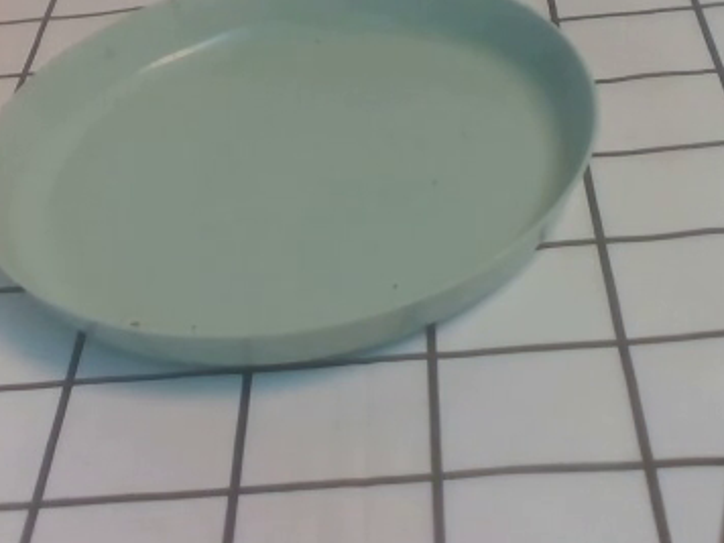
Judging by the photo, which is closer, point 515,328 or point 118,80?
point 515,328

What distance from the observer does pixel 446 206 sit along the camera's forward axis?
0.361 meters

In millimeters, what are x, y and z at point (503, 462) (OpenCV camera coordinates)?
(33, 45, 292)

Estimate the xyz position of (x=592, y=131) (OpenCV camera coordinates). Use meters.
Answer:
(0.067, -0.041, 0.358)

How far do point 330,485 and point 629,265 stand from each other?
0.345 feet

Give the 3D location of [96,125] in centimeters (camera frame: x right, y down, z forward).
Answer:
(-9.0, -5.0, 41.8)

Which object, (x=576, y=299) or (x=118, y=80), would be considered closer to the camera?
(x=576, y=299)

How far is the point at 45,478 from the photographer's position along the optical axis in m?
0.308

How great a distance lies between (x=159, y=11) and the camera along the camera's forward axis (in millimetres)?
442

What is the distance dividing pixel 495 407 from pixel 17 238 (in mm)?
155

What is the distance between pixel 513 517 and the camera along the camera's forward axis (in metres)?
0.280

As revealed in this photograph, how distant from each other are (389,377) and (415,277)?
3.4cm

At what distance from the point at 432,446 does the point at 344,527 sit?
0.030 meters

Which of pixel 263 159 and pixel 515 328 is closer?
pixel 515 328

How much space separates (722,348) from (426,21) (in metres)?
0.178

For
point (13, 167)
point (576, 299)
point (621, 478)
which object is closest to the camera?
point (621, 478)

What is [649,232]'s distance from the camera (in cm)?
34.6

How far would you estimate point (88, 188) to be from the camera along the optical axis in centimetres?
39.1

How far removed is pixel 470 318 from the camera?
0.329 m

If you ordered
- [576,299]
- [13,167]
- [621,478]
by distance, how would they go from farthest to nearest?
[13,167] > [576,299] > [621,478]

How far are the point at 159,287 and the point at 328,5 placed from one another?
0.147 m

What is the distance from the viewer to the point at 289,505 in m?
0.291

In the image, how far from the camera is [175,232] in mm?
369
